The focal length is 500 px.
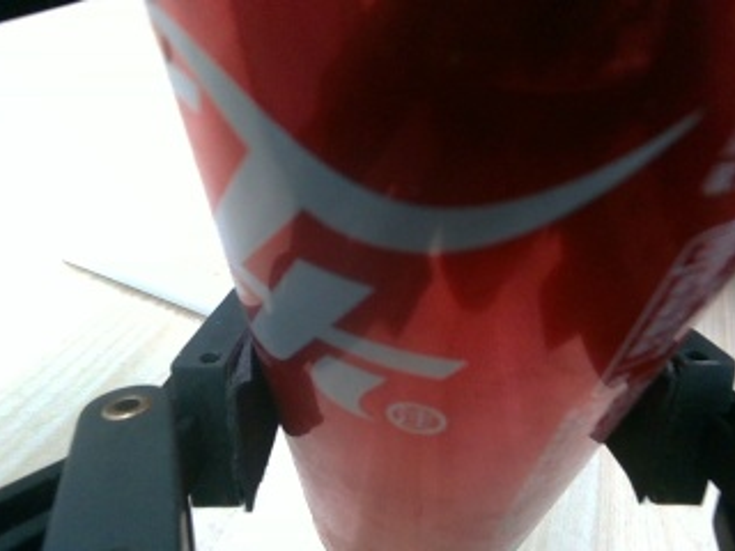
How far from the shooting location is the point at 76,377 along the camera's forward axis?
19.3 centimetres

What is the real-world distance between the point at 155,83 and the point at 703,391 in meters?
0.386

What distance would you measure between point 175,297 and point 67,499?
180 mm

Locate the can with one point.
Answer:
[446,230]

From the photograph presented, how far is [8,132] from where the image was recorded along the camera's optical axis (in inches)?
11.81

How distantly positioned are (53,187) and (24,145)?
0.158 ft

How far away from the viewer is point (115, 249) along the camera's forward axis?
24.2 centimetres

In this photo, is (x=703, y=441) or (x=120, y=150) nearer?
(x=703, y=441)

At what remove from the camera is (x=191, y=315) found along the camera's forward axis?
220 mm

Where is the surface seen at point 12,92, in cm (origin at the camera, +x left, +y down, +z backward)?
(23.2, -12.0, -33.1)

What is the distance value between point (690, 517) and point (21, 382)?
254mm

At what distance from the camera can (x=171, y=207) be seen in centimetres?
26.8

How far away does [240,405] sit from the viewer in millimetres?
74

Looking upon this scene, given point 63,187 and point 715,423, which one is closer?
point 715,423

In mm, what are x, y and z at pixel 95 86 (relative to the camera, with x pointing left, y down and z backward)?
(189, -132, -350)

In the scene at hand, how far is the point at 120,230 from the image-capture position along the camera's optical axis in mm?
252

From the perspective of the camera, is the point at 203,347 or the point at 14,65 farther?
the point at 14,65

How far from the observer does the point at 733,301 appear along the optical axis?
267 millimetres
